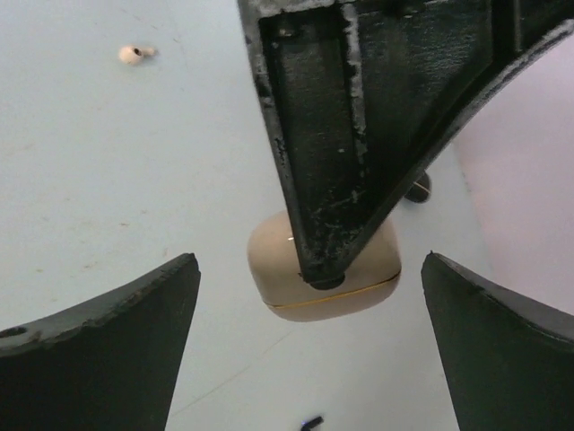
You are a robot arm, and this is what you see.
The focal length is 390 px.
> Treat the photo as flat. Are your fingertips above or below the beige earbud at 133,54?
below
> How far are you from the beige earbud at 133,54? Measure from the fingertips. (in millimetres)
~268 mm
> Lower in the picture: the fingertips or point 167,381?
point 167,381
